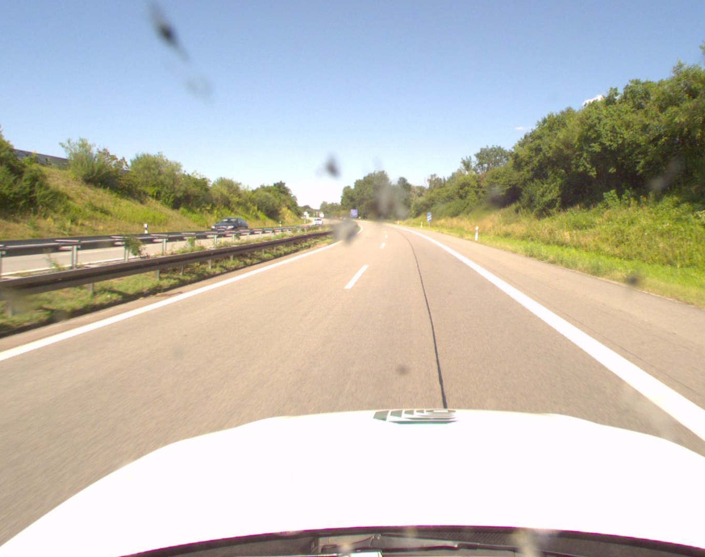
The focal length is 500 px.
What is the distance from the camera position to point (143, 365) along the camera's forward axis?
6.06m

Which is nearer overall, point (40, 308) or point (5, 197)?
point (40, 308)

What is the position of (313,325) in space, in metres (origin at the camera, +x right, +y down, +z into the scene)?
(-0.54, 0.67, 7.82)

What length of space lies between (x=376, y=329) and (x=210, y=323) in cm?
284

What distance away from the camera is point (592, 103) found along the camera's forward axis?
28.0 metres

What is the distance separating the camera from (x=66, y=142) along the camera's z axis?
149 feet

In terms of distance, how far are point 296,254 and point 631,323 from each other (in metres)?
19.9

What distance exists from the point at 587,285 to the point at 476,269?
4591 millimetres

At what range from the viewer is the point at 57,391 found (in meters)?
5.33

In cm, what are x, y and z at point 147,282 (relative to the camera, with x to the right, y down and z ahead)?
(-469, 4, 1248)

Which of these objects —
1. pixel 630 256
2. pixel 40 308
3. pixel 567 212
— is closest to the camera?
pixel 40 308

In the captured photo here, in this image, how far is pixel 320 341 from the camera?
677 centimetres

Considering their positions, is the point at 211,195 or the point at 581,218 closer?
the point at 581,218

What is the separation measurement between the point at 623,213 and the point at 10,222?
34.7 m

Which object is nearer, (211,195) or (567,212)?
(567,212)

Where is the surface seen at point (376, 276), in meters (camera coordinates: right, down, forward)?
(0.75, -0.09, 14.38)

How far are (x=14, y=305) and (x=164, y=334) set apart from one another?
286 centimetres

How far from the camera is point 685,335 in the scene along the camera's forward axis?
6075mm

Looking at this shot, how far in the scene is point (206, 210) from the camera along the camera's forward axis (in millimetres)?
68495

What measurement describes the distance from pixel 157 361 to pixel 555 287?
8098mm

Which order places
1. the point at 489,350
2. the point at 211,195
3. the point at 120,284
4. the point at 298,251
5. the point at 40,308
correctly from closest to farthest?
the point at 489,350
the point at 40,308
the point at 120,284
the point at 298,251
the point at 211,195

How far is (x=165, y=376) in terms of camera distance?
18.1ft

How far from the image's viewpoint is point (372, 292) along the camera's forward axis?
1104cm
